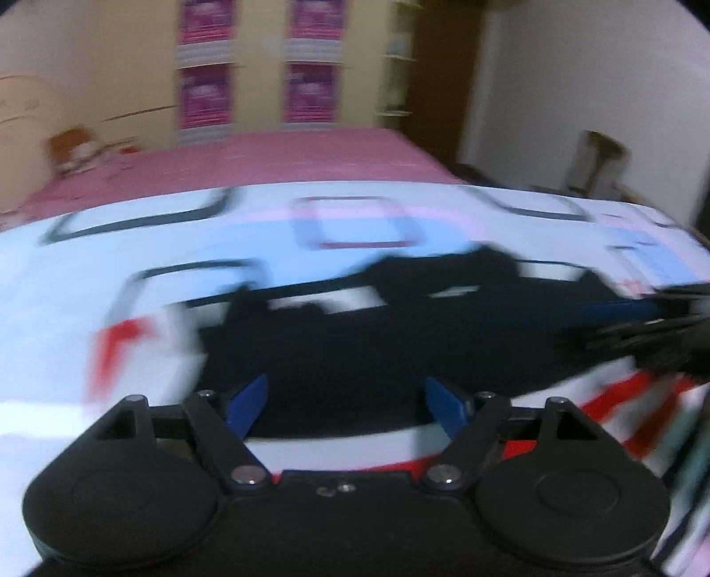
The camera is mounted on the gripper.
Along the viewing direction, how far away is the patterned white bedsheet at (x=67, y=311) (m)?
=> 0.19 m
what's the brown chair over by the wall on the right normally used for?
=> it's normally used for sitting on.
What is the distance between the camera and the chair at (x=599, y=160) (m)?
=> 1.69 m
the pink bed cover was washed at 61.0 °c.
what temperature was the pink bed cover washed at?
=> it was washed at 61.0 °c.
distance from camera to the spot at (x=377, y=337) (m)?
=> 0.20 m
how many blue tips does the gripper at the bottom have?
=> two blue tips
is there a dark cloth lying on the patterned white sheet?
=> yes, a dark cloth is lying on the sheet.
